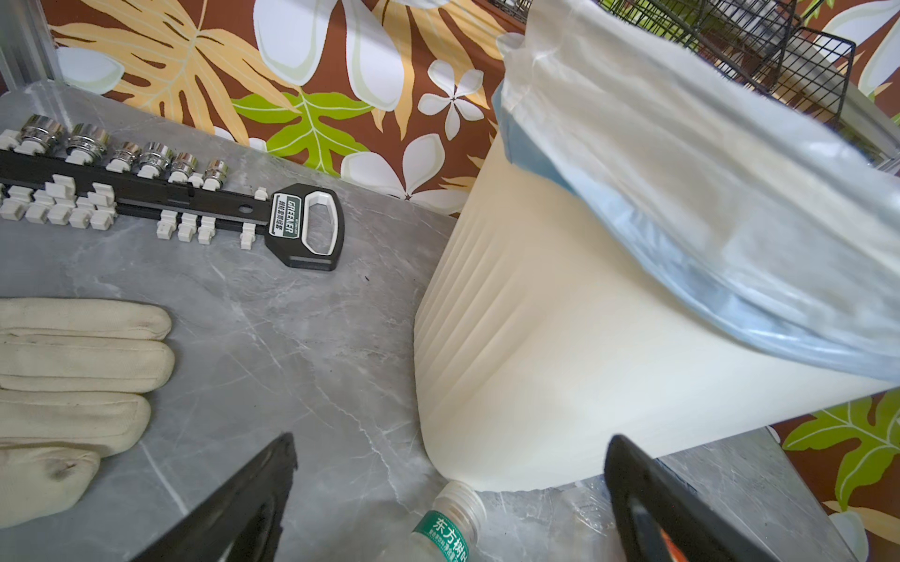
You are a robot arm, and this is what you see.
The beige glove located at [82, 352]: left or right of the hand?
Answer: Left
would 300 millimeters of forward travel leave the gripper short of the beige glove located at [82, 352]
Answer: No
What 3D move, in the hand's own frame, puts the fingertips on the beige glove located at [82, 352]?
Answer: Left 250 millimeters, down 53 millimeters, forward 114 millimeters
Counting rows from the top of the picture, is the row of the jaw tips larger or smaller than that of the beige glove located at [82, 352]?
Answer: Larger
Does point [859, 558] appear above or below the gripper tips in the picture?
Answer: Below
